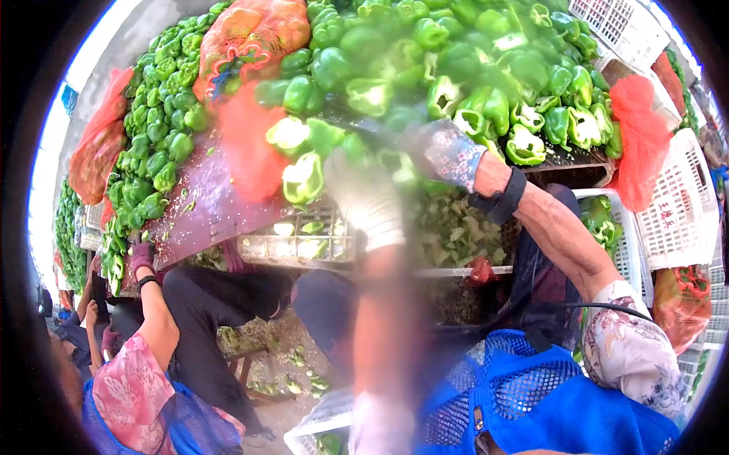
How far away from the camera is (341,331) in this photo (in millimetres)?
326

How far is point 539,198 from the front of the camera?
0.24 metres

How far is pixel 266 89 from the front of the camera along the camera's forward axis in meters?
0.40

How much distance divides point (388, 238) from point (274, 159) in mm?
268

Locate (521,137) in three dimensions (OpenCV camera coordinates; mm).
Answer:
(253, -182, 353)

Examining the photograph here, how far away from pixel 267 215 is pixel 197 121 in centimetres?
46.4

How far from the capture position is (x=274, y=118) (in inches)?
15.85

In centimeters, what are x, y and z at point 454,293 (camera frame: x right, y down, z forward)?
(21.8, 18.5, 69.6)

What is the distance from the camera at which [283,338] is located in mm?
729

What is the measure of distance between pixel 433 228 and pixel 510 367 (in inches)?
15.59

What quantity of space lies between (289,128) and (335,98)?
13.4cm

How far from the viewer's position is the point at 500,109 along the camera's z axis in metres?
0.34

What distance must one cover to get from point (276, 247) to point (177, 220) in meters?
0.38

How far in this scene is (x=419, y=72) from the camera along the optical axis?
412 mm

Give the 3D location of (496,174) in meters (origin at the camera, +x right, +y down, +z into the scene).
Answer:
(0.134, -0.073, 0.252)

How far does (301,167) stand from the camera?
1.268ft

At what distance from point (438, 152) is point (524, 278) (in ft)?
0.94

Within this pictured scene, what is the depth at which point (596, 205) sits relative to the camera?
43.0 cm
